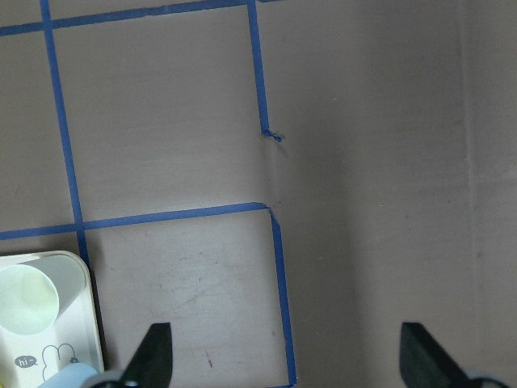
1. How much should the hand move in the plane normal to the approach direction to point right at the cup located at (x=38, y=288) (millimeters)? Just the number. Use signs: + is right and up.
-291, -93
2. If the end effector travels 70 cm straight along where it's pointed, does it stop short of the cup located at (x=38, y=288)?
No.
